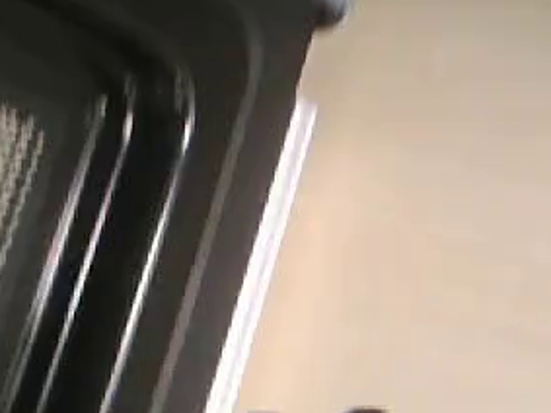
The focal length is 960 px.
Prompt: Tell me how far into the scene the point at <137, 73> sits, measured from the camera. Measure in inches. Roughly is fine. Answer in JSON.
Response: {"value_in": 9}

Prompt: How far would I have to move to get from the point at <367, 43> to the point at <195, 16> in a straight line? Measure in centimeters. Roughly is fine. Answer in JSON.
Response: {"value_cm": 6}

